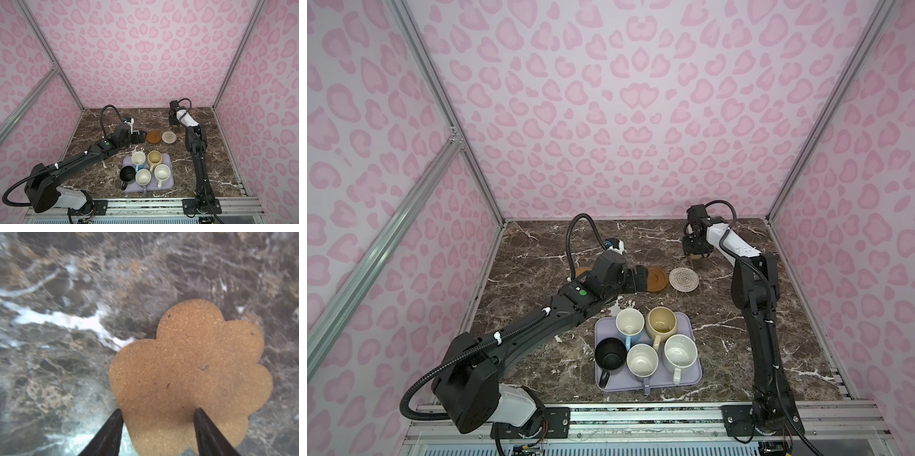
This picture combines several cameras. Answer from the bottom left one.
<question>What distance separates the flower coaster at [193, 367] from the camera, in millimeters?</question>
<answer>91 mm</answer>
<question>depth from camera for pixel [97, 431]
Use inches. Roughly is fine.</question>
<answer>4 in</answer>
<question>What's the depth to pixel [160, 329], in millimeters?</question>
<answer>89 mm</answer>
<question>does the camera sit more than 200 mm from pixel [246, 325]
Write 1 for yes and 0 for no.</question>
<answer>0</answer>
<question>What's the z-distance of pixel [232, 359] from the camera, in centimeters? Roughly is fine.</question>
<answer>9 cm</answer>
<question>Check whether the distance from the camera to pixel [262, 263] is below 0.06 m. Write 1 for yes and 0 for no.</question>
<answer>0</answer>
